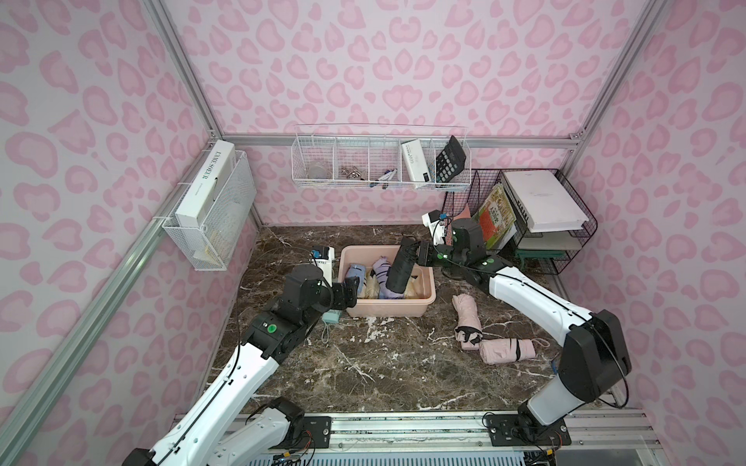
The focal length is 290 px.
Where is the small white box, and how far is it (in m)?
(415, 160), 0.931 m
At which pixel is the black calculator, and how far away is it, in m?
(448, 163), 0.939 m
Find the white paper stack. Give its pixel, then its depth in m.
(544, 203), 0.953 m
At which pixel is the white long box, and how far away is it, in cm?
(199, 199), 68.7 cm
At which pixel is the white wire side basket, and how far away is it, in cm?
(208, 230), 70.9 cm
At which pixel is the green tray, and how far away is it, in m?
(530, 246), 0.941 m
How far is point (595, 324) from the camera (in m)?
0.478
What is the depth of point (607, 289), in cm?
90.5
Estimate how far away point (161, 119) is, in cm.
74.1
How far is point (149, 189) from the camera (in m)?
0.706
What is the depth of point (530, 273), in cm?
106.9
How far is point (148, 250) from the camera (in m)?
0.662
